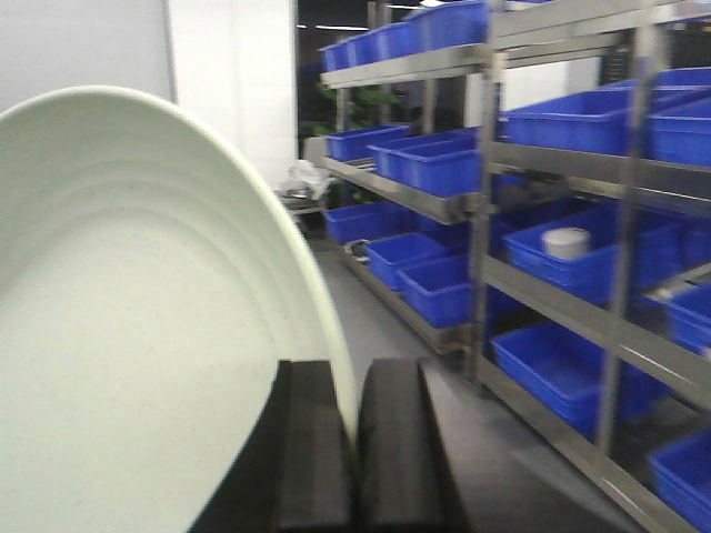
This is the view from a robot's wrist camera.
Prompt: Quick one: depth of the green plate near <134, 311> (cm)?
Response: 17.2 centimeters.

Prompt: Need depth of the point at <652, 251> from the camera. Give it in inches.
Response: 65.3 inches.

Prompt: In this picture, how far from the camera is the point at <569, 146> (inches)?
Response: 63.9 inches.

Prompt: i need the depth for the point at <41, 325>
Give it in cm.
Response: 18.2 centimeters.

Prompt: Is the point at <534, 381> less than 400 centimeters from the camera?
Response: Yes.

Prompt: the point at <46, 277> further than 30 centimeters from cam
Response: No.

